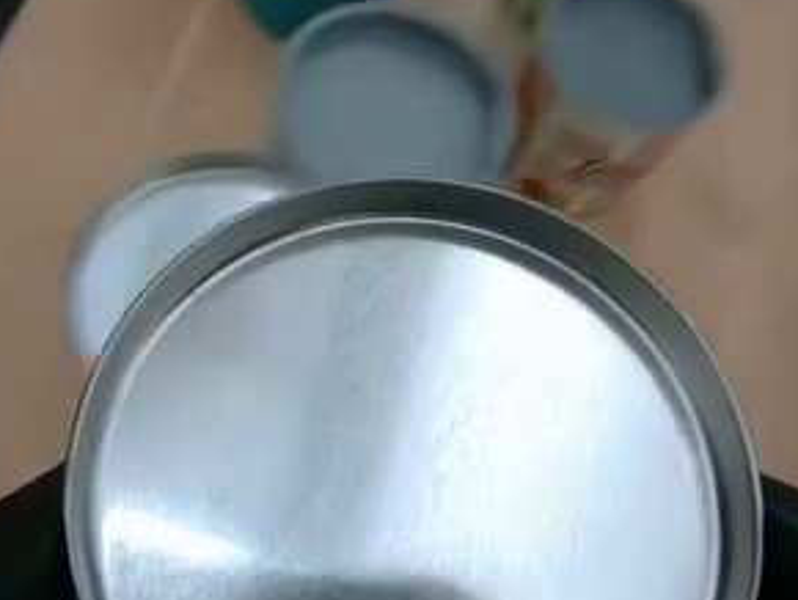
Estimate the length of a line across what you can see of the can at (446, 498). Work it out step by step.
Physical size ≈ 6.6 cm
Opposite edges: (64, 498), (760, 498)
Size in pixels = 760 - 64 = 696 px
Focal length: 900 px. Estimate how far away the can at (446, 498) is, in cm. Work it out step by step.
Depth = focal length × physical size / size in pixels = 900 × 6.6 / 696 = 8.5 cm
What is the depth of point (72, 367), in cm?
27.8
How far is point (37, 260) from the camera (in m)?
0.290
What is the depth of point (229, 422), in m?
0.087
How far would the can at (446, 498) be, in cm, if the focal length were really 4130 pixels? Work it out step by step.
Depth = focal length × physical size / size in pixels = 4130 × 6.6 / 696 = 39.2 cm
